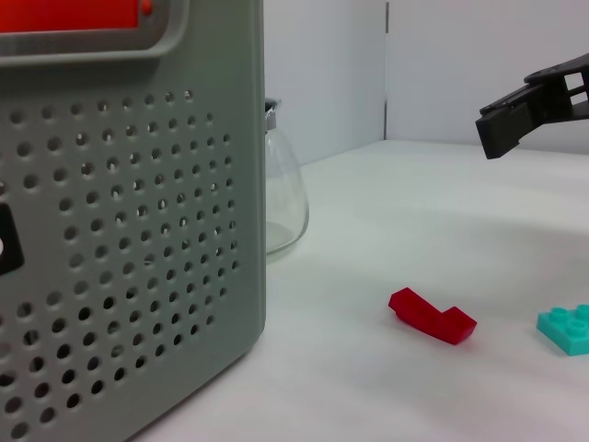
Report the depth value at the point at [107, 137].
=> roughly 0.200 meters
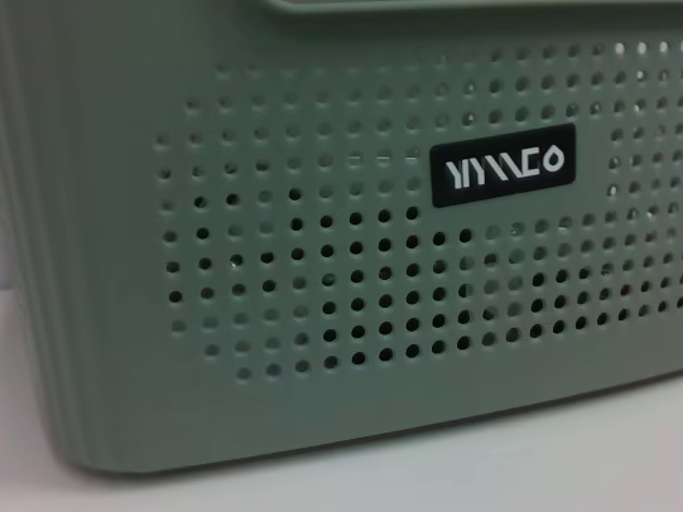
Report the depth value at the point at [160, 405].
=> roughly 0.260 meters
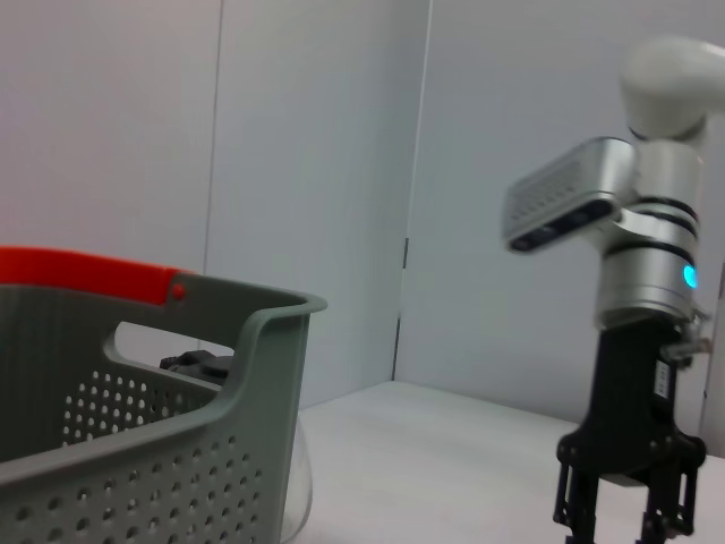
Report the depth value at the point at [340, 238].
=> roughly 0.838 meters
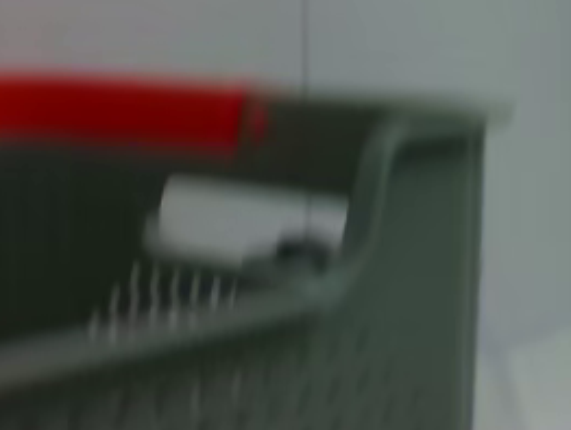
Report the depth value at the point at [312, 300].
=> roughly 0.289 meters
